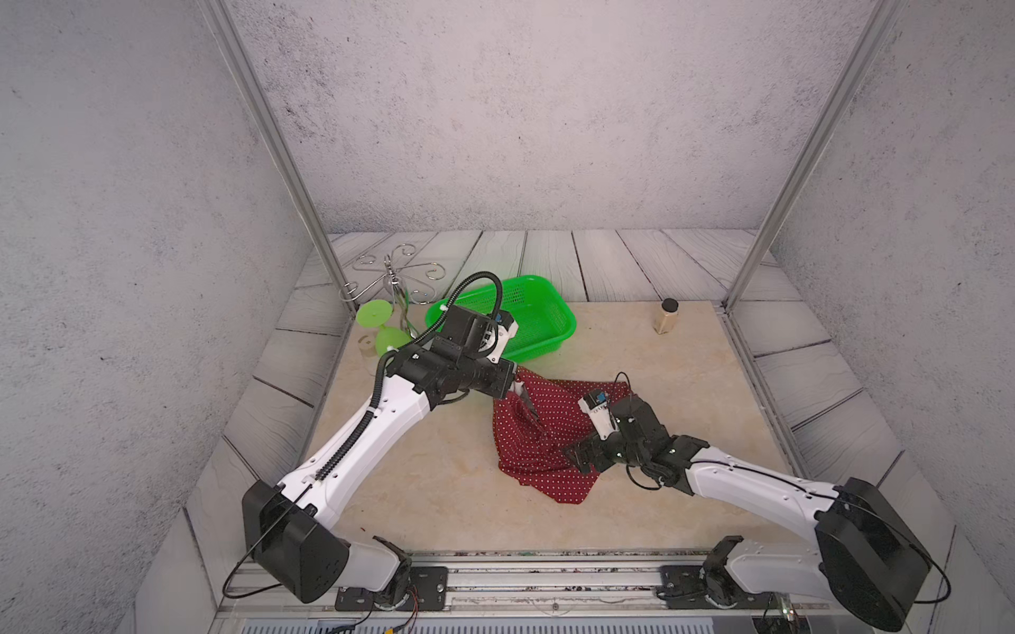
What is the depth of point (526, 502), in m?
0.854
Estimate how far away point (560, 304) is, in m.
1.100
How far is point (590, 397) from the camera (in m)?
0.767
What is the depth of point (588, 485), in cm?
87.0
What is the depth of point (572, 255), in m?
1.143
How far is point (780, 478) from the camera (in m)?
0.508
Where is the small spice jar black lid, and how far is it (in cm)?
(663, 324), 112.4 cm
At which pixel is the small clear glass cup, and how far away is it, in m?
(367, 347), 0.999 m
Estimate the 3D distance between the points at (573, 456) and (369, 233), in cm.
78.5
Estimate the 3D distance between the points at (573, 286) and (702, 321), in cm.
40.0
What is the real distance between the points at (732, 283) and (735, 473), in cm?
82.8
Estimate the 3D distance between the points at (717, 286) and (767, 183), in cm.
33.6
